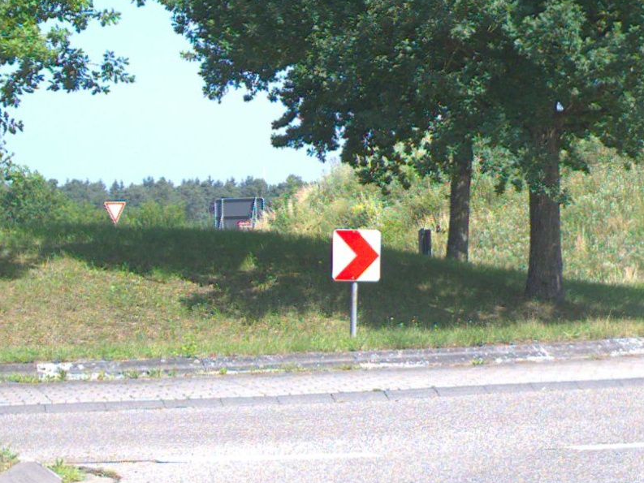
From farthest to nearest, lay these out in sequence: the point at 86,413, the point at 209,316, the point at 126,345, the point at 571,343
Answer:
the point at 209,316
the point at 571,343
the point at 126,345
the point at 86,413

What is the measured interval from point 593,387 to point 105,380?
433 cm

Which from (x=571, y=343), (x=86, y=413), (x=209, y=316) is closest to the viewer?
(x=86, y=413)

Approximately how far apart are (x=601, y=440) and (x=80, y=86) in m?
10.7

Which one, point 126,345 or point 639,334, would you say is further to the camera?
point 639,334

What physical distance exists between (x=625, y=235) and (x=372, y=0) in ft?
110

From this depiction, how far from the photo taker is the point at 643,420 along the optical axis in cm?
2143

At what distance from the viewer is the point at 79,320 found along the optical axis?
93.7 ft

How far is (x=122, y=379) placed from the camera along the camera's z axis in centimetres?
2478

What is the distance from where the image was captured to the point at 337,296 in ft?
100

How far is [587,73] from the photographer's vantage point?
92.6ft

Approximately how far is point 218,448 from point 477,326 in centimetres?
1109

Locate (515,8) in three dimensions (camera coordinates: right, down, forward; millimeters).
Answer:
(1980, -2368, 28509)

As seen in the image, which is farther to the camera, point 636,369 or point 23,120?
point 23,120

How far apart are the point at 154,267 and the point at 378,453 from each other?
40.1ft

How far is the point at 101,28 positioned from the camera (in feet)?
92.3

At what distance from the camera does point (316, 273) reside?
1237 inches

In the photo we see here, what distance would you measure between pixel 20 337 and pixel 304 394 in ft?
16.9

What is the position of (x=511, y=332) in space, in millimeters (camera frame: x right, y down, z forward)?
(1877, 892, 27557)

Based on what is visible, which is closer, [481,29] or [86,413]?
[86,413]

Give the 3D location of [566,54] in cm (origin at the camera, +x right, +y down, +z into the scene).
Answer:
(257, -195, 2934)

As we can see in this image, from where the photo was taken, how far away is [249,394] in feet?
76.9

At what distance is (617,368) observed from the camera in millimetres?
26136
